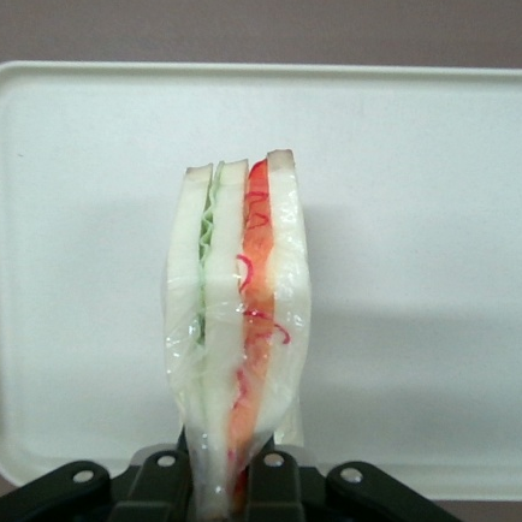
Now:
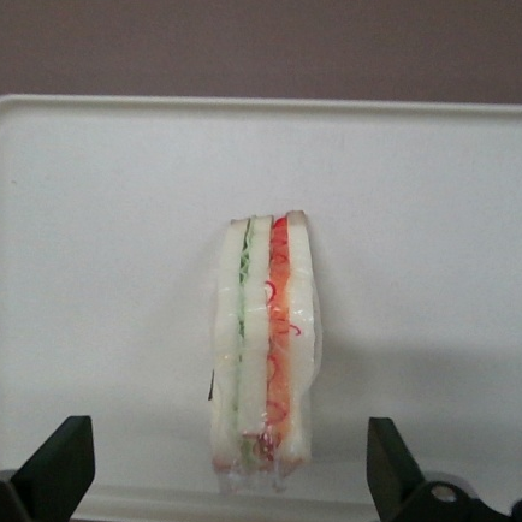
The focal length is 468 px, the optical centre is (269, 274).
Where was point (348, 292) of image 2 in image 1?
[368, 261]
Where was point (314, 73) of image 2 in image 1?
[332, 38]
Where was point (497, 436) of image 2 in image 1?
[511, 394]
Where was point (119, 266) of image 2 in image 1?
[136, 240]
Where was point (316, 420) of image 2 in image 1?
[339, 387]
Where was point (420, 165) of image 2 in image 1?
[439, 131]
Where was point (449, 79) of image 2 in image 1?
[468, 43]
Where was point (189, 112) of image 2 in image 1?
[204, 79]
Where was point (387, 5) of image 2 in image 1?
out of view
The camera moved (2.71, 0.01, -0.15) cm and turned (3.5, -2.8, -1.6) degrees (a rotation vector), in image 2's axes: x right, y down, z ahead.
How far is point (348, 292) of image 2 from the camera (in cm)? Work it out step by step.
In image 1: (368, 261)
Lens distortion: small
Without the rotation = (368, 261) rotated by (-3.5, 2.8, 1.6) degrees = (392, 293)
Disparity in x = 392 − 348 = 44 px
Pixels from centre = 392 − 269 = 123 px
Depth = (focal length × move right − pixels from centre × move ahead) / disparity = (468 × 2.71 − 123 × (-0.15)) / 44 = (1268.28 − (-18.45)) / 44 = 1286.73 / 44 = 29.2 cm
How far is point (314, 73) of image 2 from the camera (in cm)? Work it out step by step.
In image 1: (332, 38)
Lens distortion: small
Without the rotation = (332, 38) rotated by (-3.5, 2.8, 1.6) degrees = (359, 73)
Disparity in x = 359 − 314 = 45 px
Pixels from centre = 359 − 269 = 90 px
Depth = (focal length × move right − pixels from centre × move ahead) / disparity = (468 × 2.71 − 90 × (-0.15)) / 45 = (1268.28 − (-13.5)) / 45 = 1281.78 / 45 = 28.5 cm
